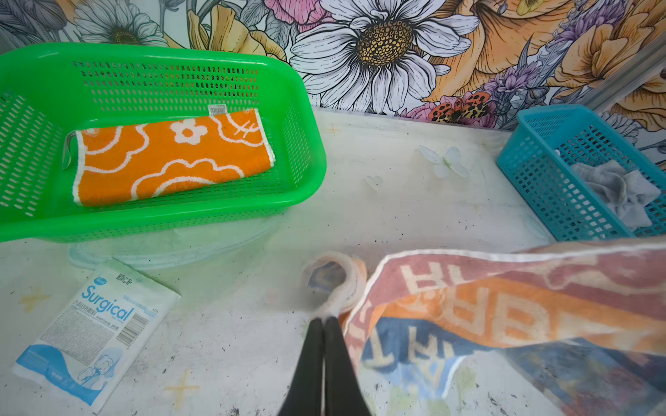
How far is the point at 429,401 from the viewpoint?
0.918 ft

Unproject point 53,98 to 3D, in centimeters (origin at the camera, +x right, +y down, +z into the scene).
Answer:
(-37.0, -12.9, 31.7)

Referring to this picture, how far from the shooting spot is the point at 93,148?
322mm

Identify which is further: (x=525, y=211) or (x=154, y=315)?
(x=525, y=211)

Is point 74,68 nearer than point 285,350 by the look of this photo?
No

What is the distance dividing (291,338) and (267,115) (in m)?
0.346

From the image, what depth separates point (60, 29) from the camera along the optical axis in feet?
1.225

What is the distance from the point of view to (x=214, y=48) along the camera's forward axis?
0.418 m

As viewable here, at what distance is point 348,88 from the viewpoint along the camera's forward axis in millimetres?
504

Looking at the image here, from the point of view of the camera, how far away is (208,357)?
0.845ft

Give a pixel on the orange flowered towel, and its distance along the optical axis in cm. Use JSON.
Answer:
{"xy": [169, 162], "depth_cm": 33.9}

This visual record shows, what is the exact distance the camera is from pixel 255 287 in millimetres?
302

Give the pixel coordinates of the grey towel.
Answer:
(620, 190)

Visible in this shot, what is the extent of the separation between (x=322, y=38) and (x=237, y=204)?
33.9 centimetres

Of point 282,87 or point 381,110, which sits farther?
point 381,110

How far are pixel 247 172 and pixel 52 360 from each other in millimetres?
272

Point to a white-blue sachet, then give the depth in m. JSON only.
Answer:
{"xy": [90, 331], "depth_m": 0.242}

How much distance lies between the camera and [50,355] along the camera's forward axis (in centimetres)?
22.7

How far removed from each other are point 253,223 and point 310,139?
142 millimetres

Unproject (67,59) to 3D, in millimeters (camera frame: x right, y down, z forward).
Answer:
(-343, -176, 311)
